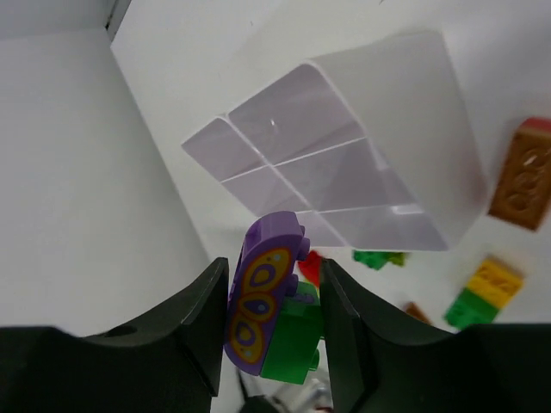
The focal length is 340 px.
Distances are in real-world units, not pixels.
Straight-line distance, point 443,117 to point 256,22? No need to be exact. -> 23cm
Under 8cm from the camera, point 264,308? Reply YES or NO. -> NO
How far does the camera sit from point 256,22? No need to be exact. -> 36cm
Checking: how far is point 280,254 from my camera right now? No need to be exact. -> 13cm
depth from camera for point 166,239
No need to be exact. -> 84cm
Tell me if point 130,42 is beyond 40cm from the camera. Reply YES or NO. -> YES
